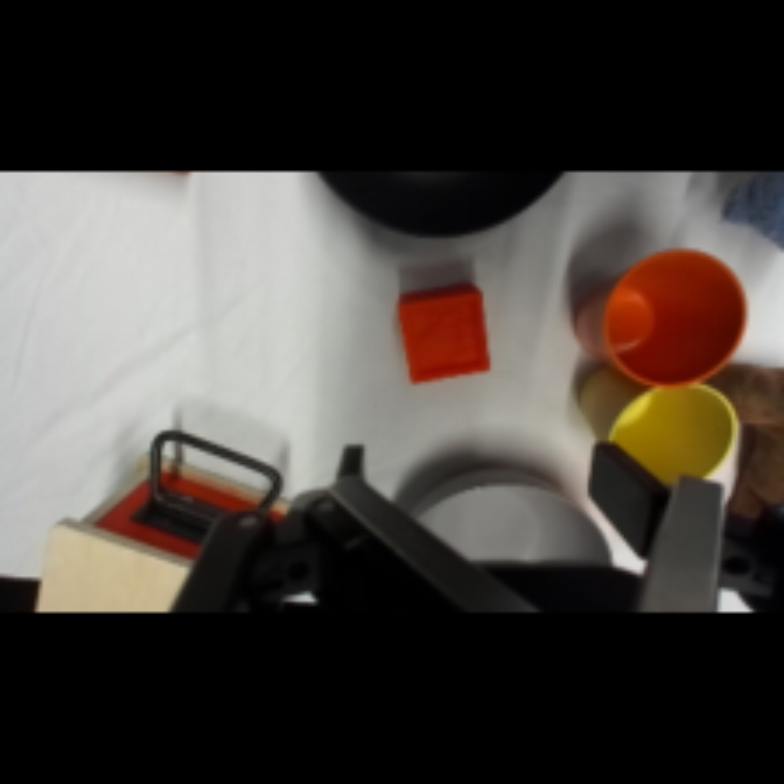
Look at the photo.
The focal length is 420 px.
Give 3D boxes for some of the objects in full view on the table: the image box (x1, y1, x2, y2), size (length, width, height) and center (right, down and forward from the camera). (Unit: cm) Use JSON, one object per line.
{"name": "orange cup", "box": [578, 248, 749, 388], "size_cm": [8.2, 7.6, 8.5], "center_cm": [16.9, -5.1, 28.9]}

